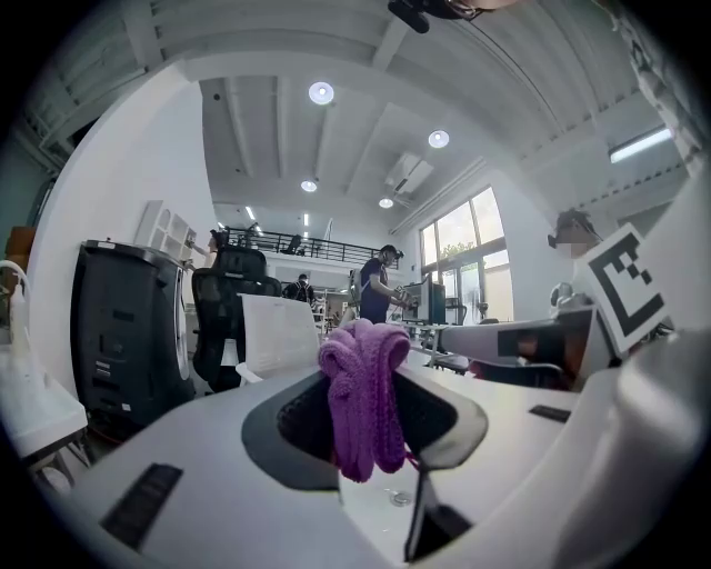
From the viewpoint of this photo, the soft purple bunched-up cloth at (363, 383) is 8 cm away.
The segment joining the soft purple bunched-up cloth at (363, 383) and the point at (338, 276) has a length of 559 cm.
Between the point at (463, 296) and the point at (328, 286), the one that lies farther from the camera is the point at (328, 286).
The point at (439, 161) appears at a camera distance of 377 cm.
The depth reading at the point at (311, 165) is 455 cm.
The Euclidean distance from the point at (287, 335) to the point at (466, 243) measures 494 cm.
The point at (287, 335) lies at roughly 85 cm from the camera.
